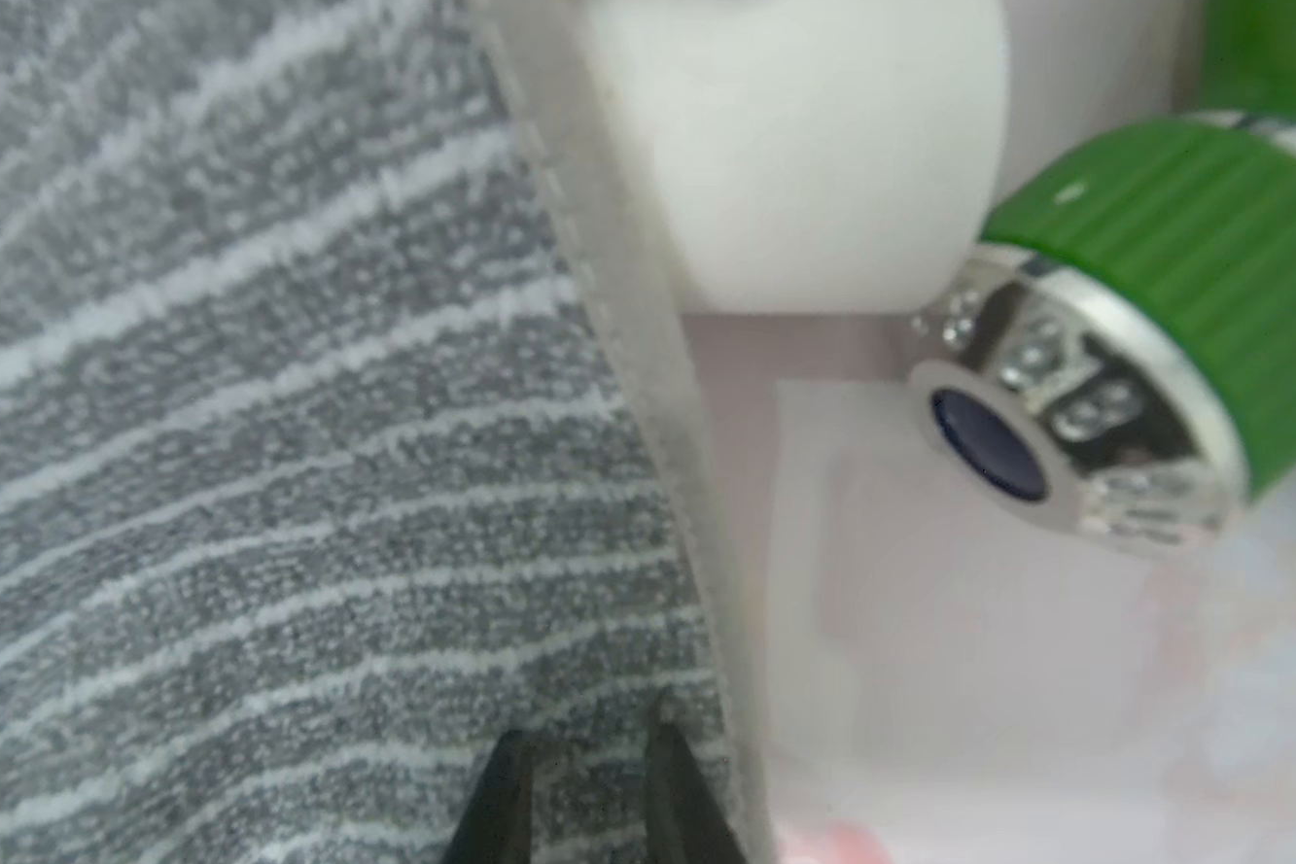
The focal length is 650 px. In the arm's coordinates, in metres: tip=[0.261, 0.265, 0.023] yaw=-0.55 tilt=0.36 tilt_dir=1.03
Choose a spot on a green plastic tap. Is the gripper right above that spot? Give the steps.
Green plastic tap: pixel (1263, 259)
Where the gripper would land: (587, 769)
Offset right in the image ≈ 0.061 m
Offset up in the image ≈ 0.065 m
Image right, in the arm's axes = (cos(yaw), sin(yaw)) = (cos(-0.55), sin(-0.55)) = (0.853, -0.523)
Image up, in the arm's axes = (-sin(yaw), cos(yaw)) = (0.523, 0.853)
Move = offset right × image right + offset up × image up = 0.061 × (0.853, -0.523) + 0.065 × (0.523, 0.853) = (0.086, 0.024) m
Goal = tip + move = (0.261, 0.265) + (0.086, 0.024) = (0.347, 0.289) m
Length of the move = √(0.086² + 0.024²) = 0.089 m
Lined up (within 0.02 m)? 0.089 ≥ 0.02, so no
